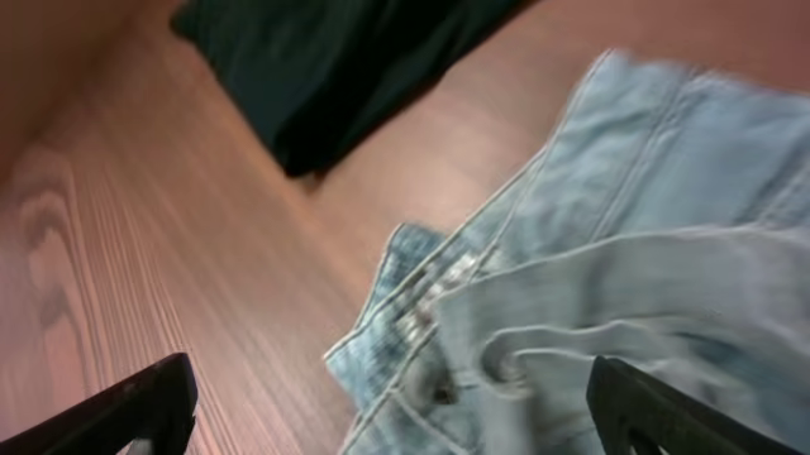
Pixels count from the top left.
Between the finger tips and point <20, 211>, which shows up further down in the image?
The finger tips.

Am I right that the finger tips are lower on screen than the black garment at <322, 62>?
Yes.

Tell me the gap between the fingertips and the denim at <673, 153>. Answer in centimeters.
About 14.5 cm.

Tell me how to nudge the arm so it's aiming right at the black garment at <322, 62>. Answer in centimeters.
Left by 5.4 cm, up by 5.7 cm.

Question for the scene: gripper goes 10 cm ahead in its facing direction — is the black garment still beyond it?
Yes.

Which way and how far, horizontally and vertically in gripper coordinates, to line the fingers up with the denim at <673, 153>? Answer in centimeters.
Right by 11.0 cm, up by 3.0 cm.

